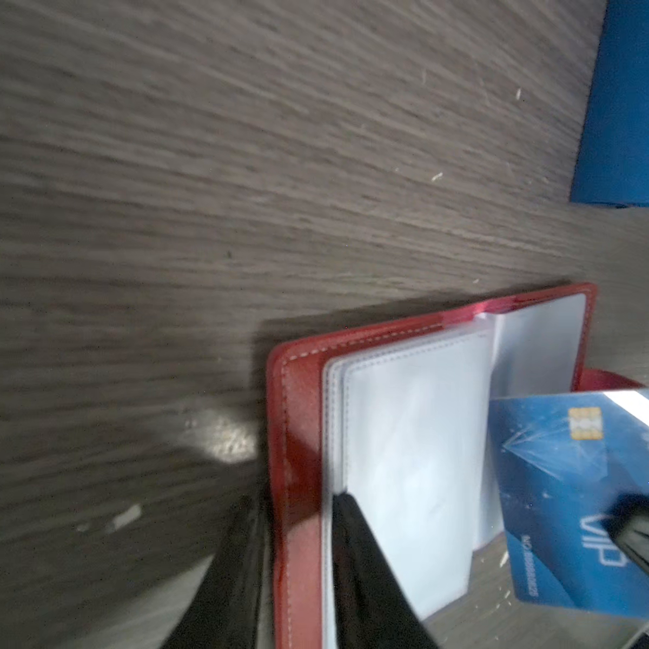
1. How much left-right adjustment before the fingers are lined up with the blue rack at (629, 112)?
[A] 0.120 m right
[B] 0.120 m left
A
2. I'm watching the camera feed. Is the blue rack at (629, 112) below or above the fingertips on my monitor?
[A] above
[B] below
A
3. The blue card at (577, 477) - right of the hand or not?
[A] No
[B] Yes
B
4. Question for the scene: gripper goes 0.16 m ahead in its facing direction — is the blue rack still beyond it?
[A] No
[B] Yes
A
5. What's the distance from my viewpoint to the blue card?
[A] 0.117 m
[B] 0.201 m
A
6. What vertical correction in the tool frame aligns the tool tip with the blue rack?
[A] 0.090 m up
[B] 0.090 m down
A
